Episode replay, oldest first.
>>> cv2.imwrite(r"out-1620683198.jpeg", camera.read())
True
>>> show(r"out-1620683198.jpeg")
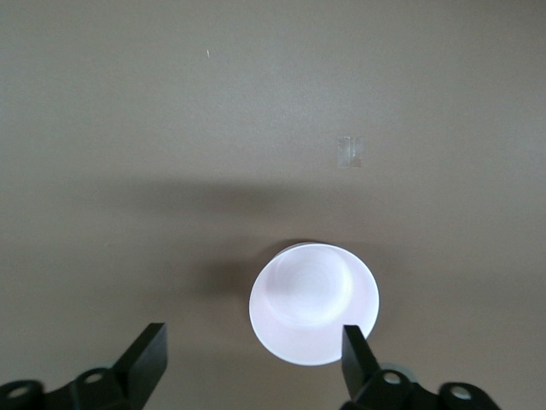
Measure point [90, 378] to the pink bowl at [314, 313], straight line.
Around 26.8 centimeters

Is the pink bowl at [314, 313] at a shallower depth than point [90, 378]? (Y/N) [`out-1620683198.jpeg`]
N

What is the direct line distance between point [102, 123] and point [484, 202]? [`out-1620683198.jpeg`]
Around 38.2 centimeters

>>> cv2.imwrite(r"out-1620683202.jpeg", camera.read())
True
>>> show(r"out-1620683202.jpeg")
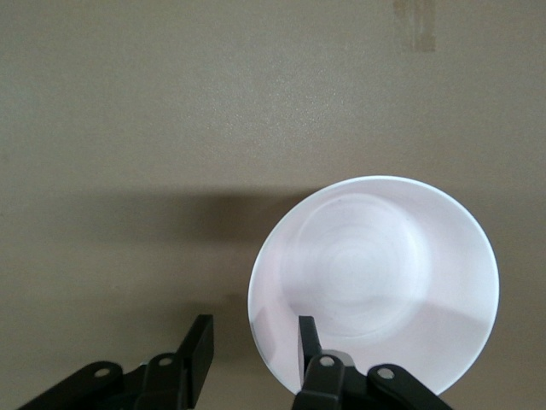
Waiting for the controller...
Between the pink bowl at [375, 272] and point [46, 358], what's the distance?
Around 20.5 centimeters

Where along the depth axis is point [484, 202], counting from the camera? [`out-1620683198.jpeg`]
Around 33.7 centimeters

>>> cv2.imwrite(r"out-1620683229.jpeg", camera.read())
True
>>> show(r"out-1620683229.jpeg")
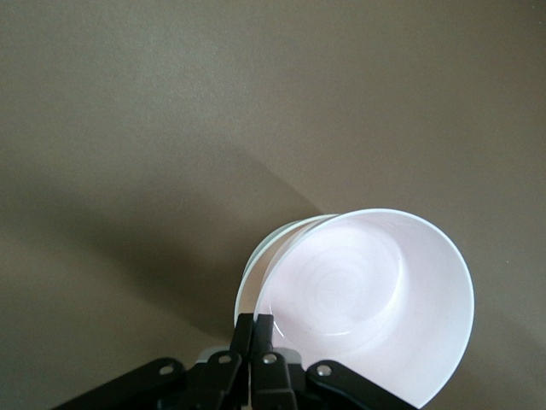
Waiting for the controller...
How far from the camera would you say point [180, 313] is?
Around 22.7 centimeters

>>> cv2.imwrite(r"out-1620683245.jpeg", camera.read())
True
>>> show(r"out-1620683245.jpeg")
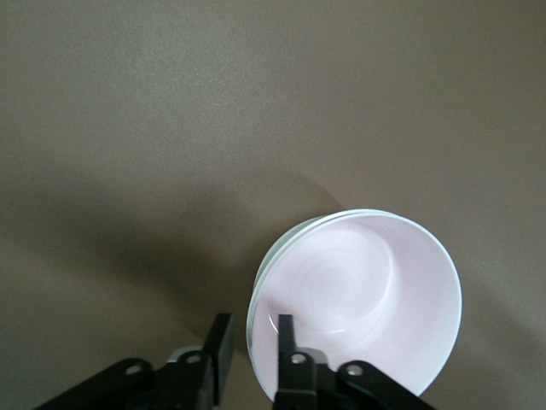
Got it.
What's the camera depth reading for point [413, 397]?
Around 9.6 centimeters

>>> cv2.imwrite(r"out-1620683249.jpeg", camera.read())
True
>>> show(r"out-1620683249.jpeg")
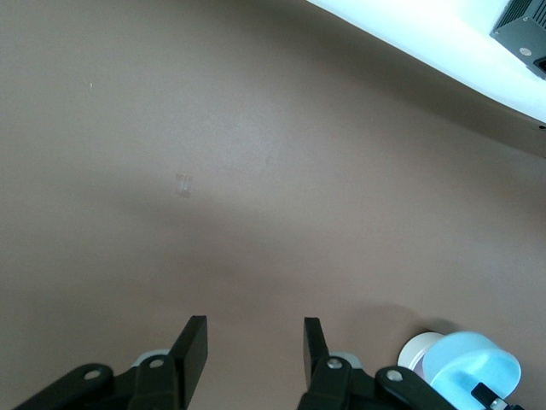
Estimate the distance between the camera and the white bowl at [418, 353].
Around 47.2 centimeters

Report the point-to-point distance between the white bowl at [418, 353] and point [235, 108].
Around 42.6 centimeters

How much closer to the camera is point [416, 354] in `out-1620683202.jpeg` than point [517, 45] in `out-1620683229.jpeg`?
8.2 centimeters

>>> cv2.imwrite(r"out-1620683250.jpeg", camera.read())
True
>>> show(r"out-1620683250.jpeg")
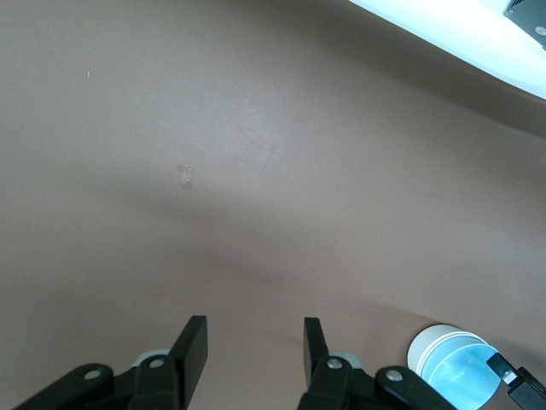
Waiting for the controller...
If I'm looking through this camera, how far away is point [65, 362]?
Around 42.7 centimeters

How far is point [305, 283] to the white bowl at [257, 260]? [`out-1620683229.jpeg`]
Around 3.3 centimeters

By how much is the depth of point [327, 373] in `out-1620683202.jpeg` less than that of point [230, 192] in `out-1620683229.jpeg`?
11.5 centimeters

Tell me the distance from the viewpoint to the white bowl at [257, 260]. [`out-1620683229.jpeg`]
Around 20.5 centimeters

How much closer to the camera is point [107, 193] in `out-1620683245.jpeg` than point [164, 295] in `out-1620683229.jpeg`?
4.2 centimeters

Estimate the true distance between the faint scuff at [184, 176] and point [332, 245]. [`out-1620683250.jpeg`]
Around 21.7 centimeters

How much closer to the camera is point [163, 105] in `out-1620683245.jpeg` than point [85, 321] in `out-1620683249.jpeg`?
25.0 centimeters

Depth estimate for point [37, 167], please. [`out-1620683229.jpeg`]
Around 19.3 centimeters

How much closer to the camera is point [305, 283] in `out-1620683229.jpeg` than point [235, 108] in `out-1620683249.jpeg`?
22.7 centimeters

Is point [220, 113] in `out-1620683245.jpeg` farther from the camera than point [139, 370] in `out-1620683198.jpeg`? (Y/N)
Y

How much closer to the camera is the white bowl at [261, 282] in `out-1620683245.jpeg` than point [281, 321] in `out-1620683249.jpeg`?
31.2 centimeters

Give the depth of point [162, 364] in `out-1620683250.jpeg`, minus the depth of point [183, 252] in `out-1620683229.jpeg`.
-10.8 centimeters

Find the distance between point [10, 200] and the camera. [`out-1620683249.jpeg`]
Around 40.1 centimeters

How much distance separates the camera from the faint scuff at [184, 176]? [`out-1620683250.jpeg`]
Around 41.7 centimeters

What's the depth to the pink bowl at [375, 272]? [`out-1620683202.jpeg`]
Around 19.6 centimeters

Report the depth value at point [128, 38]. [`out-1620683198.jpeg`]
Around 29.1 centimeters

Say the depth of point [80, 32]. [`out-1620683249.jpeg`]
Around 39.0 centimeters

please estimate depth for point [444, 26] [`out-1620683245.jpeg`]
Around 21.1 centimeters

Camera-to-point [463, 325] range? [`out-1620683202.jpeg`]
Around 16.9 centimeters

